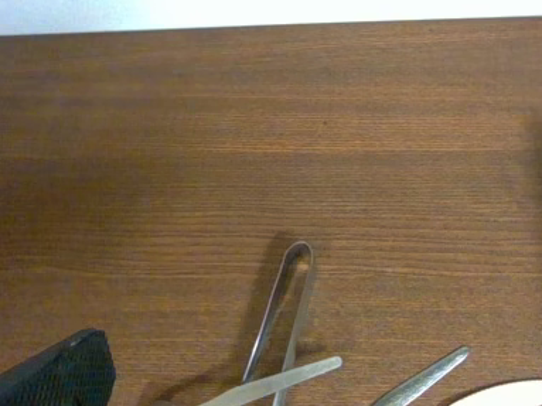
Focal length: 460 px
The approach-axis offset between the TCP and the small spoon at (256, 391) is 0.127 meters.
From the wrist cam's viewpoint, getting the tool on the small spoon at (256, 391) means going down.
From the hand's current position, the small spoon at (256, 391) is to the left.
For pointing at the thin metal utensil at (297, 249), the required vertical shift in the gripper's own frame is down.
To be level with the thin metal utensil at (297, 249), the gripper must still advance 0.215 meters.
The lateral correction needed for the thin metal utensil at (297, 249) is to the left.
